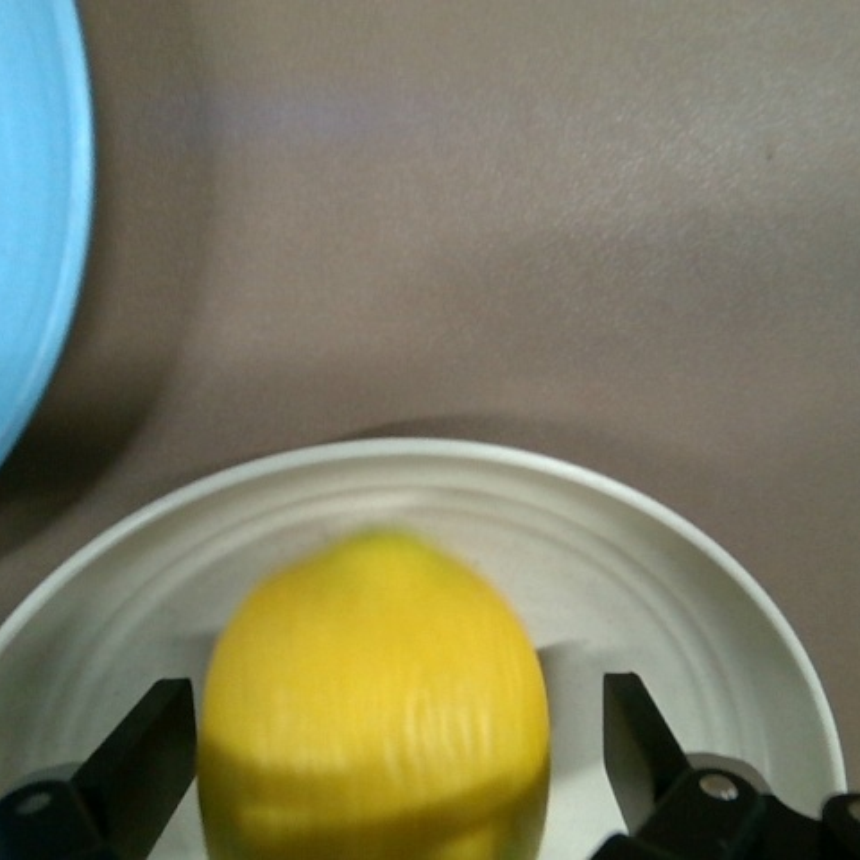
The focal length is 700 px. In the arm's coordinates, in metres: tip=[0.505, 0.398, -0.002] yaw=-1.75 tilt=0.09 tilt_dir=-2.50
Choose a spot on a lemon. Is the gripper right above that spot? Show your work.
Lemon: at (377, 724)
Spot straight below the gripper: (401, 685)
Error right in the picture ≈ -0.004 m
Error up in the picture ≈ 0.015 m (as if seen from straight overhead; perspective puts the point's pixel below the landing spot)
Picture right, in the arm's axes = (cos(yaw), sin(yaw)) = (cos(-1.75), sin(-1.75)) = (-0.178, -0.984)
Picture up, in the arm's axes = (-sin(yaw), cos(yaw)) = (0.984, -0.178)
Move = error right · picture right + error up · picture up = -0.004 · (-0.178, -0.984) + 0.015 · (0.984, -0.178) = (0.015, 0.001) m
Goal = tip + move = (0.505, 0.398) + (0.015, 0.001) = (0.520, 0.399) m
Distance to move = √(0.015² + 0.001²) = 0.015 m
Lined up (within 0.02 m)? 0.015 < 0.02, so yes
